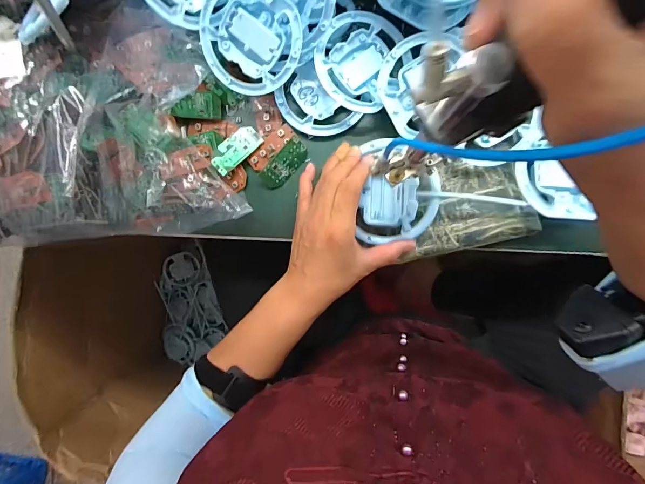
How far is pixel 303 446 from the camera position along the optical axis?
231 mm

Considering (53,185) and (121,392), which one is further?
(121,392)

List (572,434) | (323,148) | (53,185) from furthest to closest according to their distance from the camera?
1. (323,148)
2. (53,185)
3. (572,434)

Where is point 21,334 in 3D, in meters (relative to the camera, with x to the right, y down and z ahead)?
(-0.533, 0.163, 0.659)

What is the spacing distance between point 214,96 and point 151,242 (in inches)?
26.74

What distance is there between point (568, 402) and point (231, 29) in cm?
60.0

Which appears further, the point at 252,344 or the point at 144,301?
the point at 144,301

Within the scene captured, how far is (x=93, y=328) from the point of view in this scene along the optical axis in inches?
32.36

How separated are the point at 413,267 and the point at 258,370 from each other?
575 millimetres

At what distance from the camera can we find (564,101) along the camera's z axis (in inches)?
4.30

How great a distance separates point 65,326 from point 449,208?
30.09 inches

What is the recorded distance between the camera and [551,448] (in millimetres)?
202

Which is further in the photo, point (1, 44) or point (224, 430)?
point (1, 44)

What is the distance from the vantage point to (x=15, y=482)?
114.1cm

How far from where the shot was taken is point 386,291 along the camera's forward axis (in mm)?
861

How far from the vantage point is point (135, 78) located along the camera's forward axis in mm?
401

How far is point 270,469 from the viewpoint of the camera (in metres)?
0.224

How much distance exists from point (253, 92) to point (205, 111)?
0.219 ft

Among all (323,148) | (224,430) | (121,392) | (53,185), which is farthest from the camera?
(121,392)

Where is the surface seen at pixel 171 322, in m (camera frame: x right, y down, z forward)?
(-0.449, 0.239, 1.108)

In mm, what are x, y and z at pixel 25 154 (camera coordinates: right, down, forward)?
(-275, -81, 344)

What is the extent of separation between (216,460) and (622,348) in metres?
0.240

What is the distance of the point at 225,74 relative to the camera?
39.2 cm
